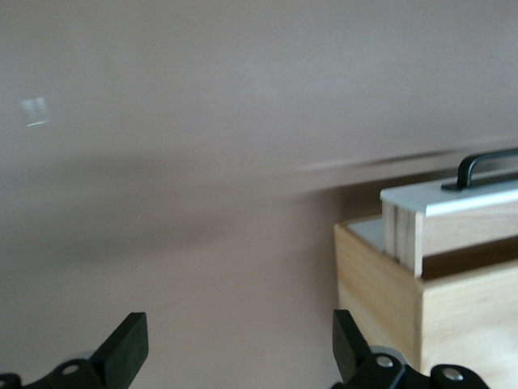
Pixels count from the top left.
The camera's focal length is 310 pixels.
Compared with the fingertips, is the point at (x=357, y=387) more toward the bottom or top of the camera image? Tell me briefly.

The point at (x=357, y=387) is closer to the bottom edge than the fingertips.

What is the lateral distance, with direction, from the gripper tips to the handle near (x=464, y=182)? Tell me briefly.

Probably 23.2 cm right.

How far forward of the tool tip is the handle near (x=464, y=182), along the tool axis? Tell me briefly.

18.2 cm or so.

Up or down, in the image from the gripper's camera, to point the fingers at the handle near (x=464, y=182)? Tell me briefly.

Needs to go up.

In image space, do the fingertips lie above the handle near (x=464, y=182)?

No.

